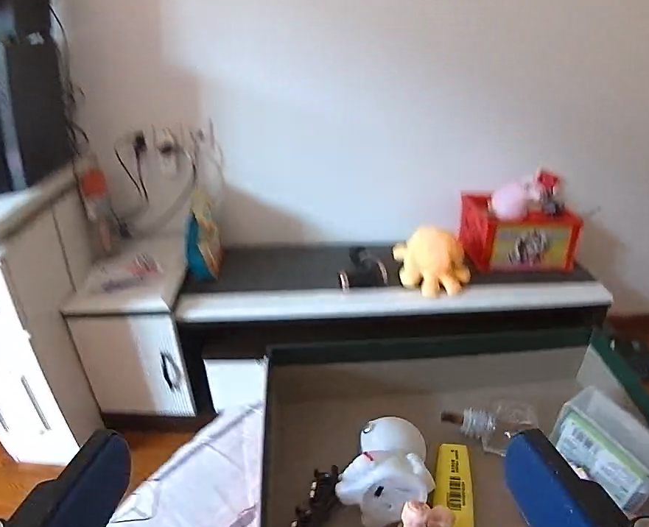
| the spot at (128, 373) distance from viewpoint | 1.093 m |
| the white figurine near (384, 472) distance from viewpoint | 0.229 m |
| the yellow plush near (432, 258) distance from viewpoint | 1.112 m |
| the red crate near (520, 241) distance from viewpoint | 1.193 m |
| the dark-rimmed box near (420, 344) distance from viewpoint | 0.335 m |
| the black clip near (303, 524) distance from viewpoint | 0.237 m |
